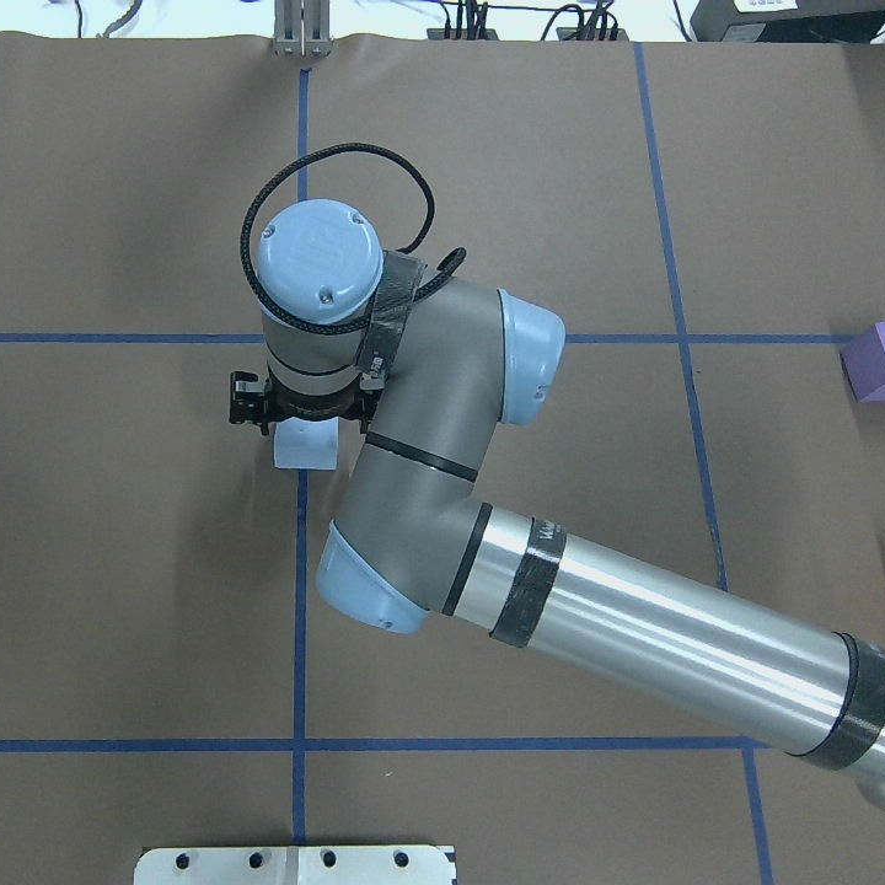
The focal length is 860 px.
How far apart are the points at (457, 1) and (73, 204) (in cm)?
59.1
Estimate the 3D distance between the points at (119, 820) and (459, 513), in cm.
43.6
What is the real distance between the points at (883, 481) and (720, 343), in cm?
20.4
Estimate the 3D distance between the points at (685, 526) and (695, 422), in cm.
11.2
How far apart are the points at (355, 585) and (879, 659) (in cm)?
29.7
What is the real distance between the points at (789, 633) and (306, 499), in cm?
45.0
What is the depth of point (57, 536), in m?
0.821
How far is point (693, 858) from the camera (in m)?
0.730
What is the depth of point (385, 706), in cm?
76.8
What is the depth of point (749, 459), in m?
0.856
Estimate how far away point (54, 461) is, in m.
0.851
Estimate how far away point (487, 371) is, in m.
0.515
